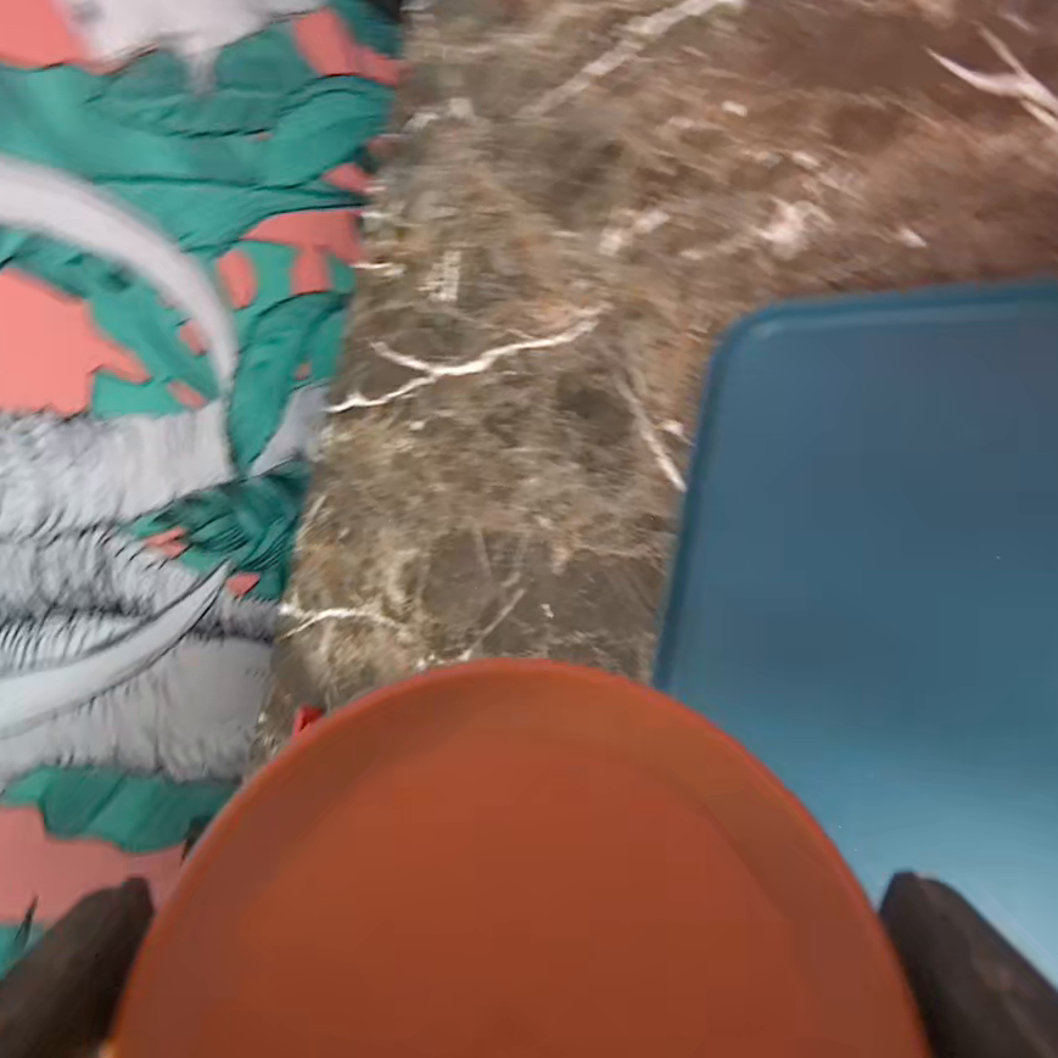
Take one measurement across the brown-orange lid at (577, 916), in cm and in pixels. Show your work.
Real span: about 7.2 cm
Edges: (160, 916), (877, 916)
Apparent span = 877 - 160 = 717 px
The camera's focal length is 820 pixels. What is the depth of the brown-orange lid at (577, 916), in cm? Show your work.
Distance = focal length * real span / apparent span = 820 * 7.2 / 717 = 8.2 cm
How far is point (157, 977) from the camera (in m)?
0.08
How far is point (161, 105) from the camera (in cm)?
62.9
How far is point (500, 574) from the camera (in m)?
0.51
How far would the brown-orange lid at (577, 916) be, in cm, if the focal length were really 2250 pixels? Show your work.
Distance = focal length * real span / apparent span = 2250 * 7.2 / 717 = 22.6 cm
